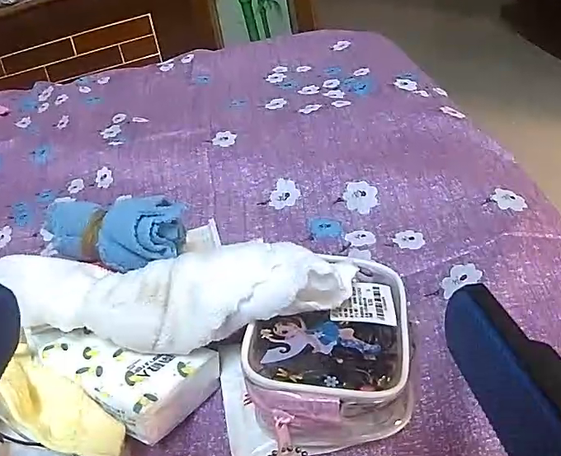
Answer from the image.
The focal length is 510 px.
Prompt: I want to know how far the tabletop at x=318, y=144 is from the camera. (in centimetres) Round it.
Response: 40 cm.

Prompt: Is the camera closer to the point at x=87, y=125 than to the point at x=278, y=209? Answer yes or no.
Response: No.

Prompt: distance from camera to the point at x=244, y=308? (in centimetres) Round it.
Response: 20 cm.

